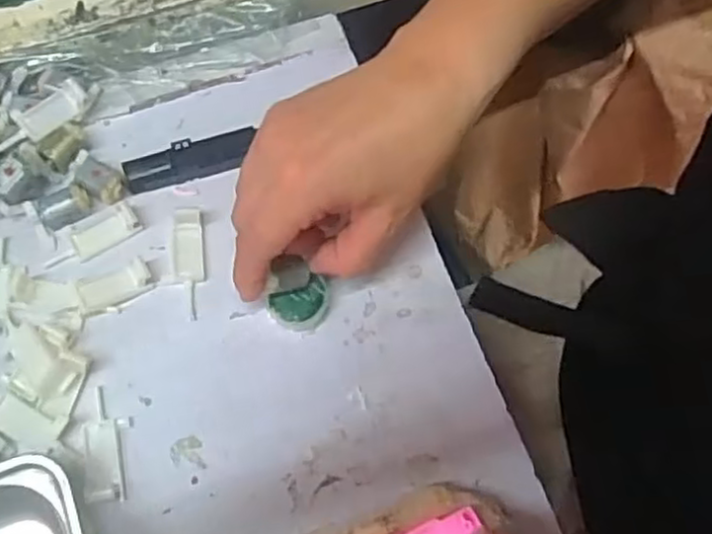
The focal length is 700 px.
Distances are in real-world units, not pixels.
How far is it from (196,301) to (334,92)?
139mm

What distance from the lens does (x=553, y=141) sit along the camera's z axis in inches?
38.76

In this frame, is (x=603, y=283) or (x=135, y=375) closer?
(x=135, y=375)

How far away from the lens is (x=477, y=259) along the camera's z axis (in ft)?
3.54

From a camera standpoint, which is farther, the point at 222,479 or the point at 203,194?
the point at 203,194

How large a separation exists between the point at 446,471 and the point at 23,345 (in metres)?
0.23

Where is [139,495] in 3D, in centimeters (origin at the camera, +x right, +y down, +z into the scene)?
(-10.9, 11.6, 34.4)

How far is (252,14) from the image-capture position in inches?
17.34

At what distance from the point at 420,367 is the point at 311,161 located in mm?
137

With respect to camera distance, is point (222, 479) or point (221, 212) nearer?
point (222, 479)

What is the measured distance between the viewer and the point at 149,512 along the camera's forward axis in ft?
1.12

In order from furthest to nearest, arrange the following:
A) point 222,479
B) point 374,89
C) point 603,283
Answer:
point 603,283
point 222,479
point 374,89

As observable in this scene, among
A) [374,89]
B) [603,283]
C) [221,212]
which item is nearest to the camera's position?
[374,89]

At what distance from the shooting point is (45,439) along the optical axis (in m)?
0.34

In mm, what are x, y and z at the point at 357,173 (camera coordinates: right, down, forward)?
(0, -40, 307)

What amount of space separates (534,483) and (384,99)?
20.3 cm

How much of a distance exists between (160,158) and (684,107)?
0.70m

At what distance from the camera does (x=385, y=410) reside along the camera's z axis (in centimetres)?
37.1

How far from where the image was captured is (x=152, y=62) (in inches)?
16.91

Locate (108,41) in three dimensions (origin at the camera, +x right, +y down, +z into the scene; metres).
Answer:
(-0.154, -0.141, 0.422)

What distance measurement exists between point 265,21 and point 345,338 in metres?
0.21

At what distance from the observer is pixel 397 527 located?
313mm

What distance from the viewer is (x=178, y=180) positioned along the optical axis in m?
0.41
